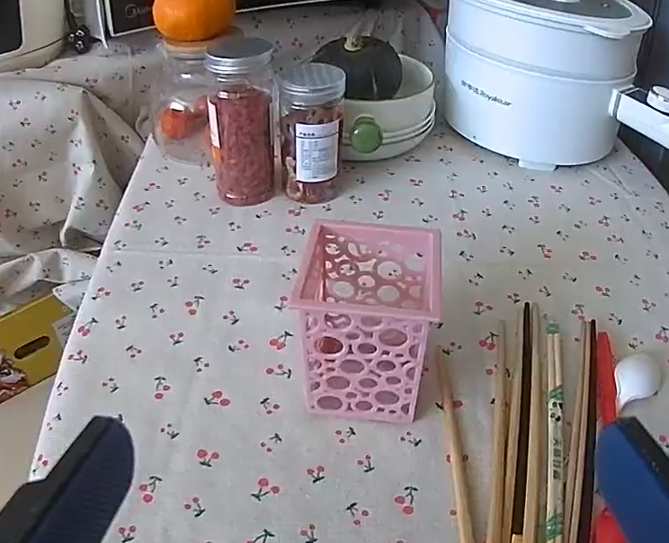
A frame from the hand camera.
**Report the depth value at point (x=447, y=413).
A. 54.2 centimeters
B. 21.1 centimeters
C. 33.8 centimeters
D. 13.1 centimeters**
C. 33.8 centimeters

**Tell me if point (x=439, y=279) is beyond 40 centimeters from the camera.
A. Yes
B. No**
B. No

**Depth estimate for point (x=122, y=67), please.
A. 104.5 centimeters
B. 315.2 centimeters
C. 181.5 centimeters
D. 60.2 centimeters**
D. 60.2 centimeters

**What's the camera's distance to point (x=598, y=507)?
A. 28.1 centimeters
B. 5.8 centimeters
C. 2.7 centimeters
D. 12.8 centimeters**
A. 28.1 centimeters

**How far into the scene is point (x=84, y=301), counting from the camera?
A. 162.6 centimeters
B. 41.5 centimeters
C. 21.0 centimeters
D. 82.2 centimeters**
B. 41.5 centimeters

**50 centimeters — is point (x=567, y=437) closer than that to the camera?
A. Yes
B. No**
A. Yes

